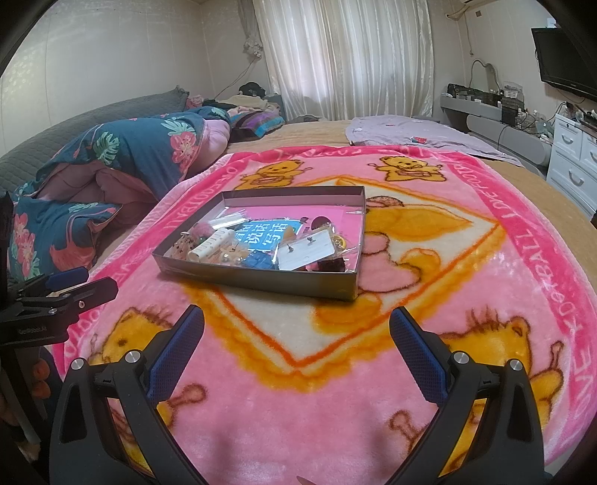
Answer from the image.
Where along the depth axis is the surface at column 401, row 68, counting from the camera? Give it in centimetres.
Approx. 186.4 cm

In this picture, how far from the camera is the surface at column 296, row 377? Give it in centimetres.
Approx. 17.0 cm

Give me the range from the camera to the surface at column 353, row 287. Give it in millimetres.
Approx. 224 mm

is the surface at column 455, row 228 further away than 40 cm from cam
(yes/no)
No

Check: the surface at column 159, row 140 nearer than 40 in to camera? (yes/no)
Yes

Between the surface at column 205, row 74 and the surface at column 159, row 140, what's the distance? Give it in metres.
Approx. 2.492 m

